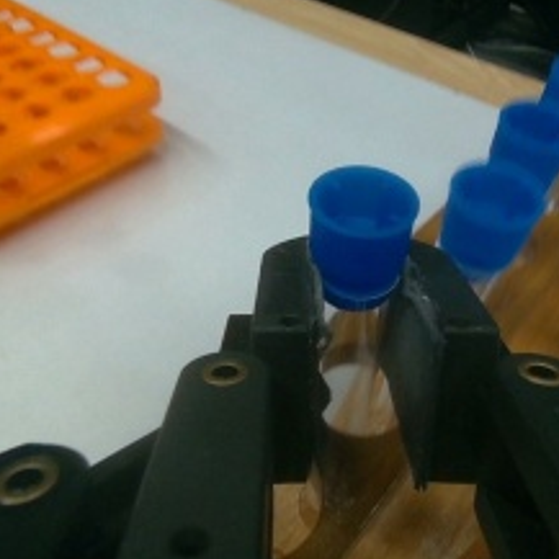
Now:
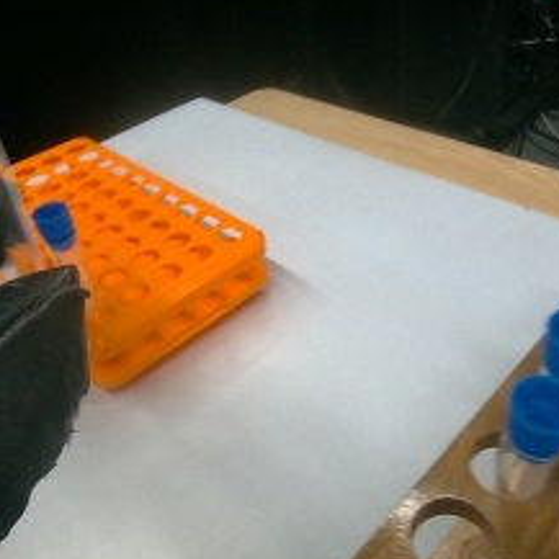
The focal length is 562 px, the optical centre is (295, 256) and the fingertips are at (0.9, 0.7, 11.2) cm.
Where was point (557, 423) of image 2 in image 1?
[514, 214]
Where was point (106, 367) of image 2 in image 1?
out of view
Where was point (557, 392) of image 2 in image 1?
[512, 183]
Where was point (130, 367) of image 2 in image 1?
out of view
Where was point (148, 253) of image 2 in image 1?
[8, 92]
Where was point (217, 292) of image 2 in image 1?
[95, 144]
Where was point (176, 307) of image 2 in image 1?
[40, 153]
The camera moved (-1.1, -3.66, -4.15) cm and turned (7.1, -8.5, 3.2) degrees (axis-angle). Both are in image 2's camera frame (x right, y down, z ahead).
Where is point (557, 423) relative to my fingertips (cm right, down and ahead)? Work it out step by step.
In image 1: (514, 214)
Lens distortion: small
With the camera's turn undone = (514, 214) rotated by (-7.1, 8.5, -3.2) degrees = (615, 268)
Shift in y = 268 - 423 = -155 px
Pixels from centre = 268 - 256 = 12 px
Depth = (focal length * move down - pixels from centre * move ahead) / shift = (562 * (-3.66) - 12 * (-4.15)) / (-155) = (-2056.92 - (-49.8)) / (-155) = -2007.12 / (-155) = 12.9 cm
Right of the camera = (x - centre x) * depth / focal length = (557 - 295) * 12.9 / 562 = 6.0 cm
Down from the camera = (y - centre y) * depth / focal length = (423 - 256) * 12.9 / 562 = 3.8 cm
From the fingertips = (right, down, depth) - fingertips = (6.0, 3.8, 12.9) - (0.9, 0.7, 11.2) = (5.1, 3.1, 1.7) cm
If I closed now, would that point be between the fingertips? no
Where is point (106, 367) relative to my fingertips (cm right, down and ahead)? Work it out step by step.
In image 1: out of view, so can't triangulate
Depth: about 29.6 cm
Right of the camera = (x - centre x) * depth / focal length = (106 - 295) * 29.6 / 562 = -10.0 cm
Down from the camera = (y - centre y) * depth / focal length = (367 - 256) * 29.6 / 562 = 5.8 cm
From the fingertips = (right, down, depth) - fingertips = (-10.0, 5.8, 29.6) - (0.9, 0.7, 11.2) = (-10.9, 5.1, 18.4) cm
If I closed now, would that point be between the fingertips? no
